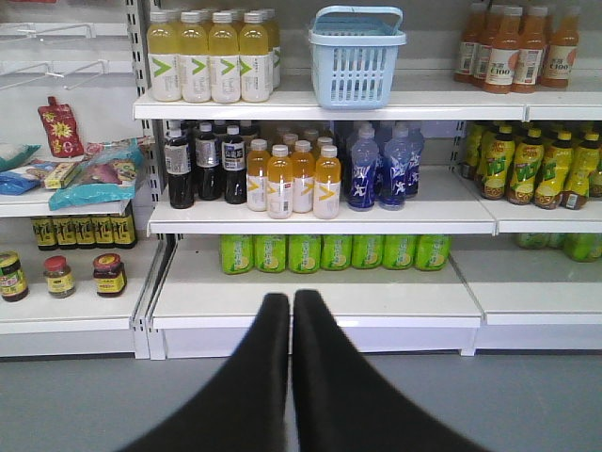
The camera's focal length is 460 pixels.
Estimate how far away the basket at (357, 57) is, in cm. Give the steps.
True size ≈ 17.8 cm
Edge pixels: (311, 57), (396, 57)
Size in the image = 396 - 311 = 85 px
Distance = focal length × true size / size in the image = 460 × 17.8 / 85 = 96.3 cm
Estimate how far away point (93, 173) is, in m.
1.189
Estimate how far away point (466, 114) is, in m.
1.064
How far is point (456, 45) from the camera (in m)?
1.338
